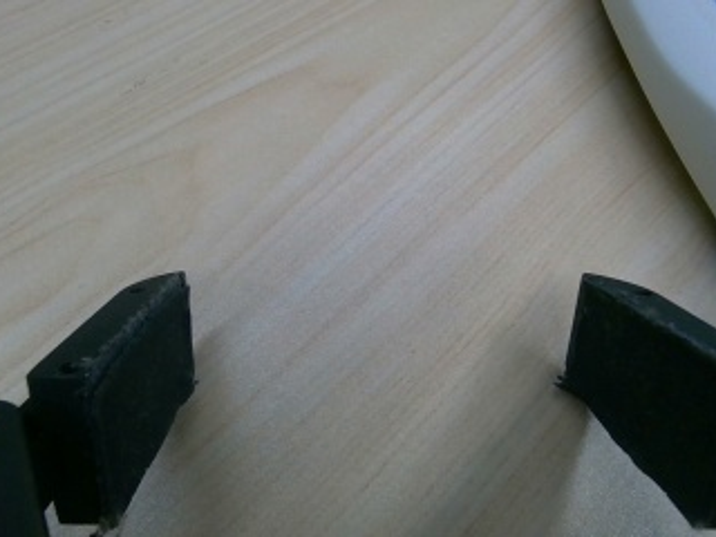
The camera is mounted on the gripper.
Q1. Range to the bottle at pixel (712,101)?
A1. about 4.5 in

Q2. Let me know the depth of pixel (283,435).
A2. about 3.8 in

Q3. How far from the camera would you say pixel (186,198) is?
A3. about 4.9 in

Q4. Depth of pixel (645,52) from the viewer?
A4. about 5.1 in

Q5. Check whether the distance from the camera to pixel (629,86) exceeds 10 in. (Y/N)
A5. N

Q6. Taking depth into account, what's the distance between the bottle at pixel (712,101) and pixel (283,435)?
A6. about 4.8 in

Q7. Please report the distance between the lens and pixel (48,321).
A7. about 4.2 in

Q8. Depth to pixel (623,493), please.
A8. about 3.8 in

